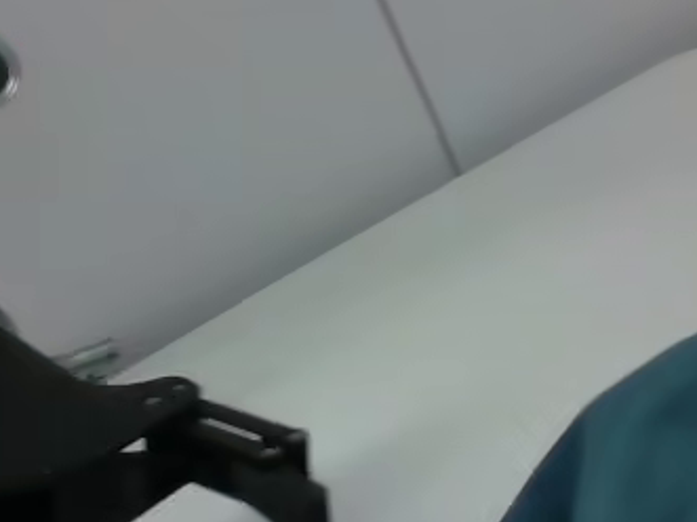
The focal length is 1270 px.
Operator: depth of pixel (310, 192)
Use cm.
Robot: Roughly 85.7 centimeters
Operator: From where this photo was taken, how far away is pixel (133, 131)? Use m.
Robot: Roughly 0.814 meters
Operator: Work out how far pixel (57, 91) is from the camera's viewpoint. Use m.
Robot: Roughly 0.789 meters
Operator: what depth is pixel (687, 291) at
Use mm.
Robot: Roughly 557 millimeters
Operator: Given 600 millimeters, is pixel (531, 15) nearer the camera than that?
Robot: No
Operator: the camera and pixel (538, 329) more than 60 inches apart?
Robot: No
